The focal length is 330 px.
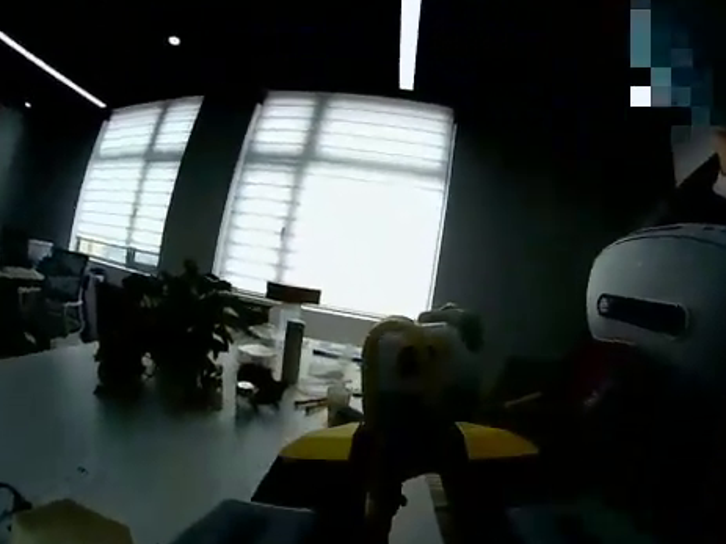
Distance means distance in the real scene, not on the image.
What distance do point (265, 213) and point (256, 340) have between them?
1304 mm

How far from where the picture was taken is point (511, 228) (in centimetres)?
214.4

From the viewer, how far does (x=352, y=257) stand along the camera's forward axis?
96.58 inches

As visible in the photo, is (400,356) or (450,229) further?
(450,229)

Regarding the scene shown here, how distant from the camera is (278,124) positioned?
255.7cm

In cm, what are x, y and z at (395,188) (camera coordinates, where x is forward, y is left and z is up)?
(243.5, -24.0, 62.9)

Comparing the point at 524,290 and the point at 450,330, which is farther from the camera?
the point at 524,290

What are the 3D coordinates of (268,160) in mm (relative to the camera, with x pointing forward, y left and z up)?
(2545, 796, 908)

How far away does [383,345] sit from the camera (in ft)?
0.707

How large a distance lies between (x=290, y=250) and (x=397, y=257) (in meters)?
0.814

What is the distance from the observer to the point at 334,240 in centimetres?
246.8

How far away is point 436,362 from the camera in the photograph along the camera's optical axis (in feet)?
0.675

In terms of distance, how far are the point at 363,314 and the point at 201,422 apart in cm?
179.5

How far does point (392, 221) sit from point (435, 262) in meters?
0.438

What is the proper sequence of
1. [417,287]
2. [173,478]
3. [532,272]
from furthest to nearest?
[417,287] > [532,272] > [173,478]

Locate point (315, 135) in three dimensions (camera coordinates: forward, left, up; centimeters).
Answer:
(252.1, 40.9, 110.5)

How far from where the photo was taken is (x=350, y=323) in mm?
2406

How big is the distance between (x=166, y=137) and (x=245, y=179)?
3.782ft

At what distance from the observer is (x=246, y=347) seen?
3.745 ft

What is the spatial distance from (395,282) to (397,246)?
0.266 m

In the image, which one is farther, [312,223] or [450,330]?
[312,223]

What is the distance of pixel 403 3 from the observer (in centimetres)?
125.9

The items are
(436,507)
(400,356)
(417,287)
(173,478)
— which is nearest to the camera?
(400,356)
